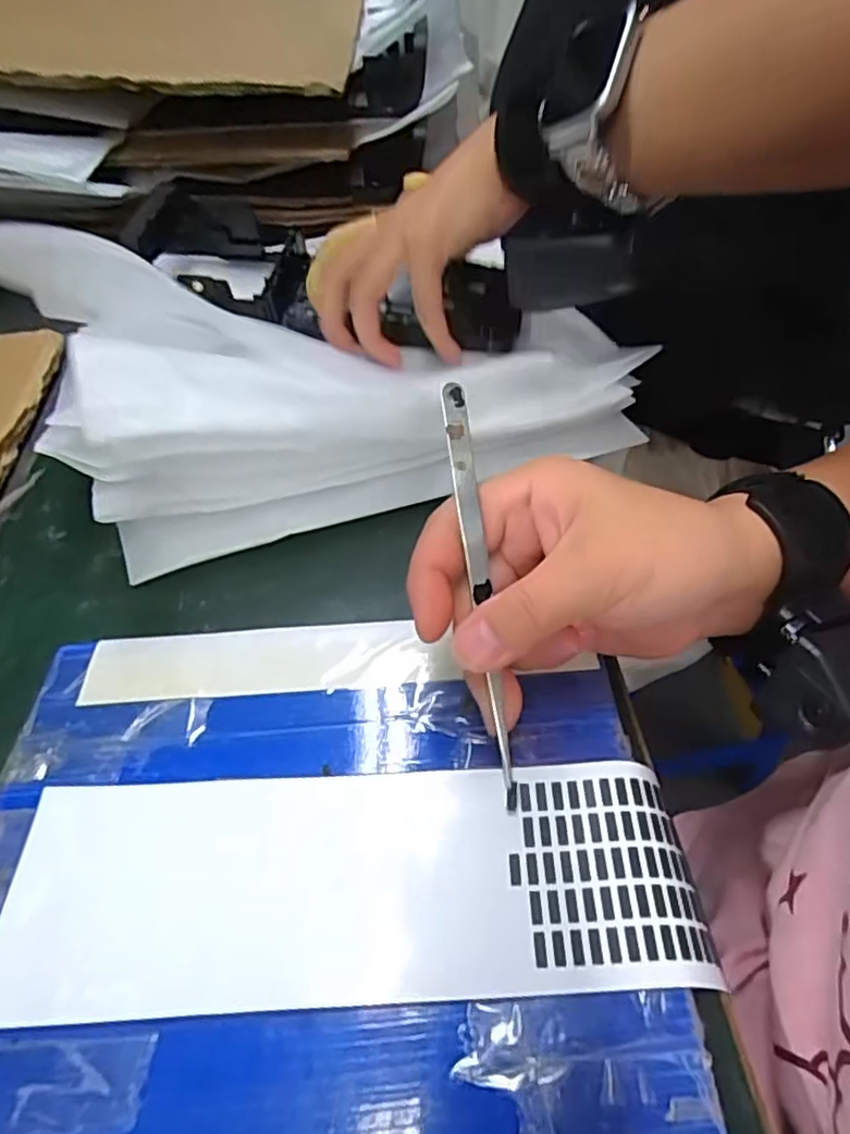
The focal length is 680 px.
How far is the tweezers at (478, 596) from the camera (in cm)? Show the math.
Edge pixels: (453, 382), (509, 812)
Actual size across the view ~ 14.5 cm
Size in pixels = sqrt((509 - 453)**2 + (812 - 382)**2) = 434 px
Depth = focal length * actual size / size in pixels = 680 * 14.5 / 434 = 22.7 cm
